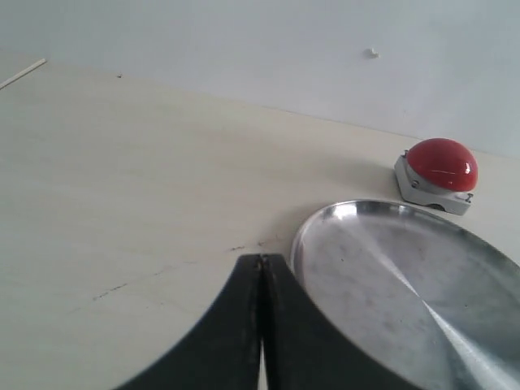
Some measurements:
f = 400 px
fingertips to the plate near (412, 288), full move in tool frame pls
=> right 5.7 inches, then down 6.4 inches, then forward 8.8 inches
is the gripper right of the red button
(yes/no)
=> no
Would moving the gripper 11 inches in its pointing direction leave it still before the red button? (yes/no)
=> yes
